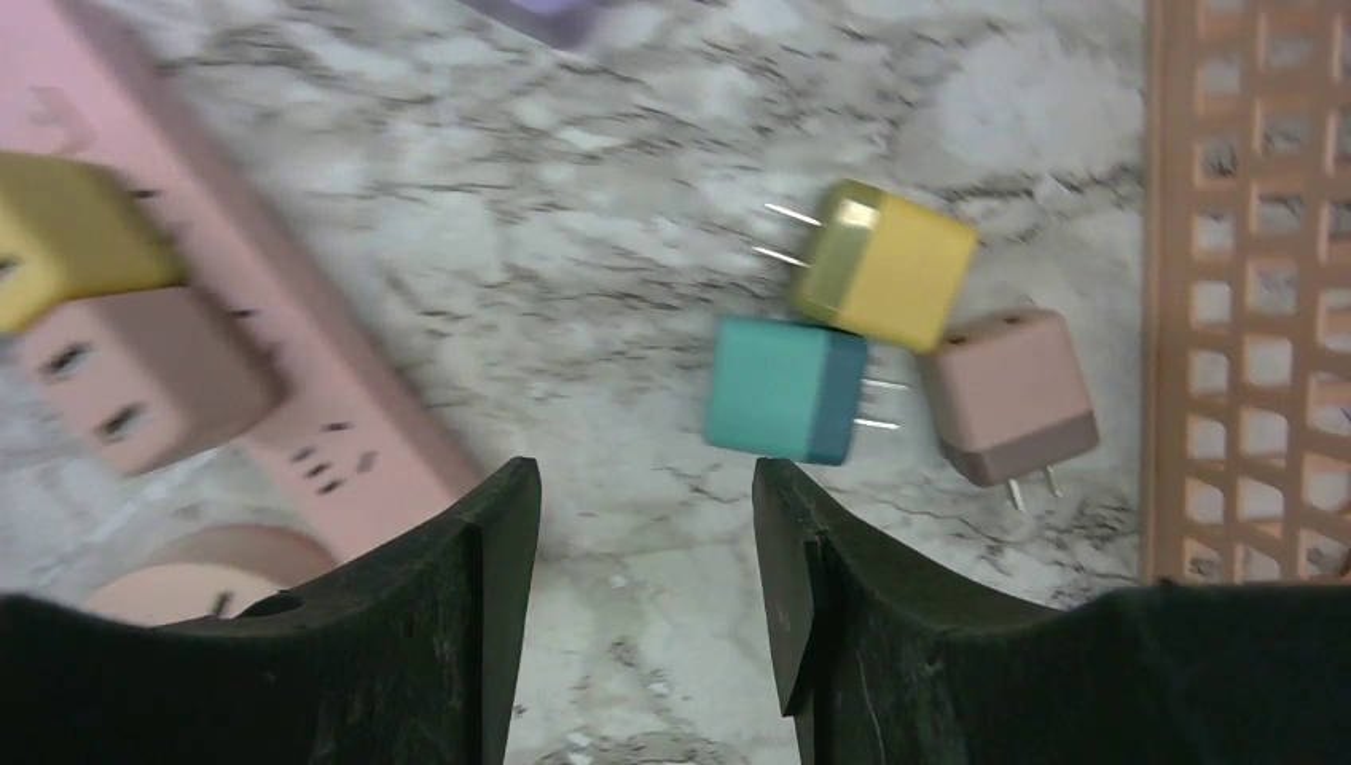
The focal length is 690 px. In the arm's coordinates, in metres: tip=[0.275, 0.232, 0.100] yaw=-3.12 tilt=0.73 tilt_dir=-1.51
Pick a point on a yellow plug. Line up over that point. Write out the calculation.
Yellow plug: at (82, 246)
Where the gripper would land: (666, 403)
Error right in the picture ≈ -0.138 m
Error up in the picture ≈ 0.051 m
Picture right, in the arm's axes = (cos(yaw), sin(yaw)) = (cos(-3.12), sin(-3.12)) = (-1.000, -0.022)
Picture up, in the arm's axes = (-sin(yaw), cos(yaw)) = (0.022, -1.000)
Move = error right × picture right + error up × picture up = -0.138 × (-1.000, -0.022) + 0.051 × (0.022, -1.000) = (0.139, -0.048) m
Target = tip + move = (0.275, 0.232) + (0.139, -0.048) = (0.414, 0.184) m
Distance to move = √(0.139² + (-0.048)²) = 0.147 m
Already lined up (within 0.02 m)? 0.147 ≥ 0.02, so no
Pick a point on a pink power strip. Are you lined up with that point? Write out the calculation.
Pink power strip: at (359, 455)
Where the gripper would land: (666, 403)
Error right in the picture ≈ -0.093 m
Error up in the picture ≈ -0.011 m
Picture right, in the arm's axes = (cos(yaw), sin(yaw)) = (cos(-3.12), sin(-3.12)) = (-1.000, -0.022)
Picture up, in the arm's axes = (-sin(yaw), cos(yaw)) = (0.022, -1.000)
Move = error right × picture right + error up × picture up = -0.093 × (-1.000, -0.022) + (-0.011) × (0.022, -1.000) = (0.093, 0.013) m
Target = tip + move = (0.275, 0.232) + (0.093, 0.013) = (0.368, 0.245) m
Distance to move = √(0.093² + 0.013²) = 0.094 m
Lined up (within 0.02 m)? 0.094 ≥ 0.02, so no
